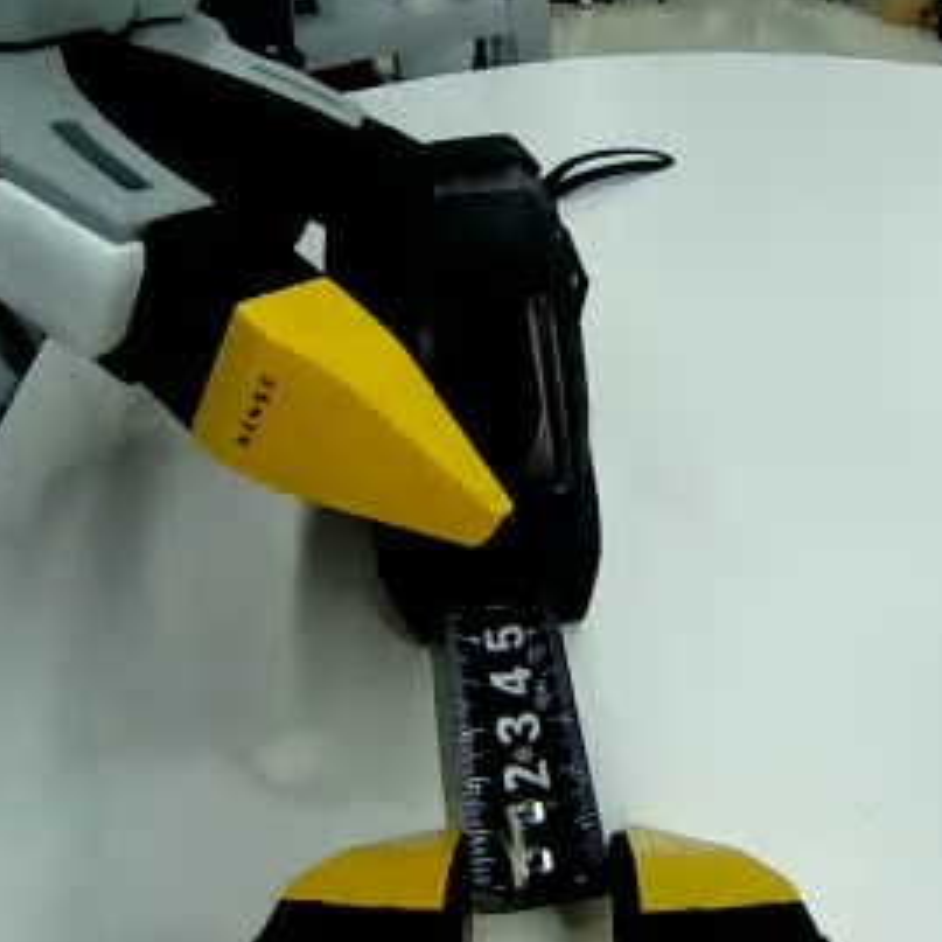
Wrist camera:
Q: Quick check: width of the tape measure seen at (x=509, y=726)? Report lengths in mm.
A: 23 mm
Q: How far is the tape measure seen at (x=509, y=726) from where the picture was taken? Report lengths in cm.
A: 12.7 cm
